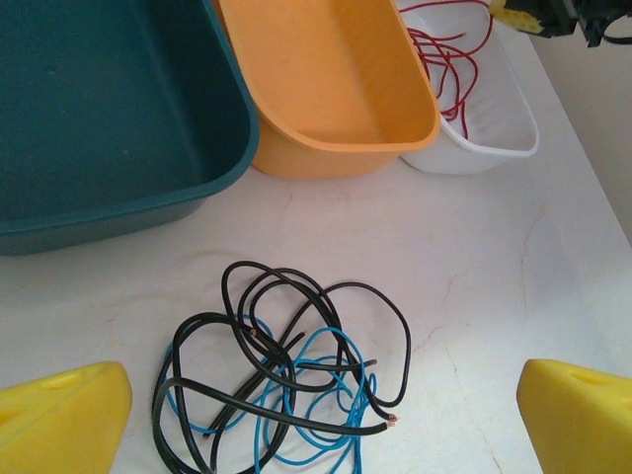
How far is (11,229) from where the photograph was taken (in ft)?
0.460

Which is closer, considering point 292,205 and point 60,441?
point 60,441

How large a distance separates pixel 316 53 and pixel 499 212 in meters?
0.253

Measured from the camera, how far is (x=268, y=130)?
232 millimetres

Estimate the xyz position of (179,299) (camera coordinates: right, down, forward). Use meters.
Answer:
(-0.079, 0.036, 0.223)

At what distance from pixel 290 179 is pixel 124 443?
0.188m

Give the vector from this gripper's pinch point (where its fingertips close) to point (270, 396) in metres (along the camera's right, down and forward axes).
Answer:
(-0.029, 0.060, 0.136)

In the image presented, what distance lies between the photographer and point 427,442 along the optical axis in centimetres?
27.2

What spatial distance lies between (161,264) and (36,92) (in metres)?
0.122

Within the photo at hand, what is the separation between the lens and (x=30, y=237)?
0.505 ft

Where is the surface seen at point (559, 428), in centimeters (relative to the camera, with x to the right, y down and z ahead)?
(5.0, 3.9, 7.9)

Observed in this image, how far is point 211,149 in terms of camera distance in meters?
0.249

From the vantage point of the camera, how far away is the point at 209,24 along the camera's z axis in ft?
0.735

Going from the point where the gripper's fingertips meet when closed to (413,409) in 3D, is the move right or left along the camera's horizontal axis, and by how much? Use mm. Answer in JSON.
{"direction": "right", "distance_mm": 68}

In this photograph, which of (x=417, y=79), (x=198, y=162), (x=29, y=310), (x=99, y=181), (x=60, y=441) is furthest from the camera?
(x=417, y=79)

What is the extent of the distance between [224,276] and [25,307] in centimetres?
9.6

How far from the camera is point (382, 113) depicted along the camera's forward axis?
0.348 m

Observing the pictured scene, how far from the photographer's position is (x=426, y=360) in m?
0.298

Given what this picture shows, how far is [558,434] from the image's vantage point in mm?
79

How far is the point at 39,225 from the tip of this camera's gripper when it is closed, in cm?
12.5

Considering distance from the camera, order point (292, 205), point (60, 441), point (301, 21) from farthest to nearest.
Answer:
point (301, 21), point (292, 205), point (60, 441)

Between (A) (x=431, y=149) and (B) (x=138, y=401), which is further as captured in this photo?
(A) (x=431, y=149)

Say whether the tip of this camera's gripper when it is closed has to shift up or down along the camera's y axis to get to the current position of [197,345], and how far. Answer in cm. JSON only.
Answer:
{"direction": "down", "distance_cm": 2.7}

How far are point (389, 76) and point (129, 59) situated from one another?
20.6cm

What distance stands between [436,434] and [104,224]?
0.845ft

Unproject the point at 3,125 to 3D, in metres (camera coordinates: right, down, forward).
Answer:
(-0.168, -0.059, 0.207)

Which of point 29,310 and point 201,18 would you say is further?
point 201,18
